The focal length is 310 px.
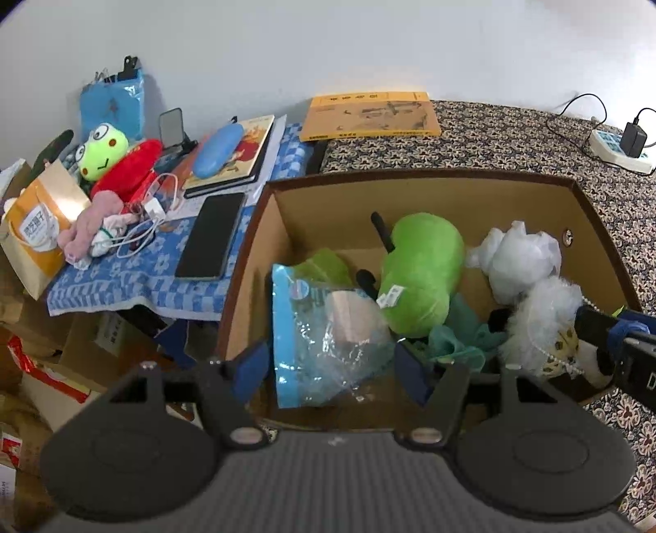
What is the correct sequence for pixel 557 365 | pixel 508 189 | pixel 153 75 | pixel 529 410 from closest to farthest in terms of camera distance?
1. pixel 529 410
2. pixel 557 365
3. pixel 508 189
4. pixel 153 75

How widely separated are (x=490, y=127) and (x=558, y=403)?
58.8cm

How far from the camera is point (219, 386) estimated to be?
0.264 ft

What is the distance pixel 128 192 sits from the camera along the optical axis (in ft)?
1.636

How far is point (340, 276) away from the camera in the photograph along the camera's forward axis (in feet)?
0.955

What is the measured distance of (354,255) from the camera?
0.351m

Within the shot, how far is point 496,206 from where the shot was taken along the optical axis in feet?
0.933

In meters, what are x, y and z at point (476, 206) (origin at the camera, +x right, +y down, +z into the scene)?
(0.142, -0.068, 0.288)

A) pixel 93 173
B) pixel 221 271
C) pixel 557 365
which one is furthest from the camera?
pixel 93 173

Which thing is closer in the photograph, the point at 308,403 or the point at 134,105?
the point at 308,403

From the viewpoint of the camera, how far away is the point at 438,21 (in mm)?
431

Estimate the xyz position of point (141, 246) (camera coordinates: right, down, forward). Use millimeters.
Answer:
(-332, -45, 438)

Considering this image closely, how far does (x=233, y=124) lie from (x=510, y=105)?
2.030 ft

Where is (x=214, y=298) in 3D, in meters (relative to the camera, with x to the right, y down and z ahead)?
(-0.157, 0.032, 0.365)

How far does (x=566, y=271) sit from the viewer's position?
270mm

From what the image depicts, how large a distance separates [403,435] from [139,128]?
80.2 centimetres

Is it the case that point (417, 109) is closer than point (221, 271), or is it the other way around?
point (221, 271)

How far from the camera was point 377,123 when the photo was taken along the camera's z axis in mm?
512

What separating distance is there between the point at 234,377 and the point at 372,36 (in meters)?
0.651

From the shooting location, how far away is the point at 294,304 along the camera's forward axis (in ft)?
0.795

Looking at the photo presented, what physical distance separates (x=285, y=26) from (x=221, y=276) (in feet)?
1.709

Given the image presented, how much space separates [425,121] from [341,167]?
0.640ft
